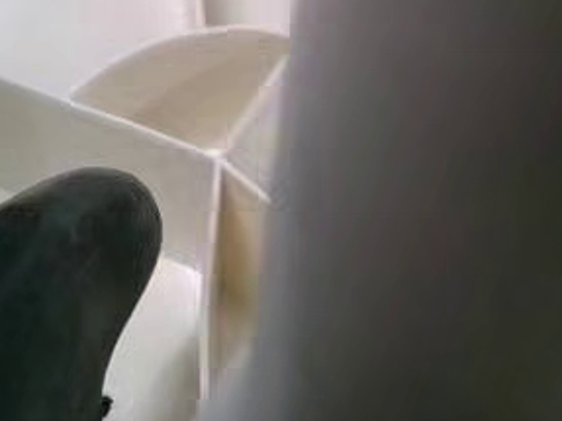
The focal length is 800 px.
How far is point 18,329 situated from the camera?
64 millimetres

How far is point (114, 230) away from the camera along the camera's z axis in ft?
0.290

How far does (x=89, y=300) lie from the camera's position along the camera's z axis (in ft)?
0.240

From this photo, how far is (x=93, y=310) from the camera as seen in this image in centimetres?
7.4

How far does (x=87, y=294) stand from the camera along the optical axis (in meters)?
0.073

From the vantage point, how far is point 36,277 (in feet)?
0.230

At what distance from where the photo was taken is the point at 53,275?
0.071m
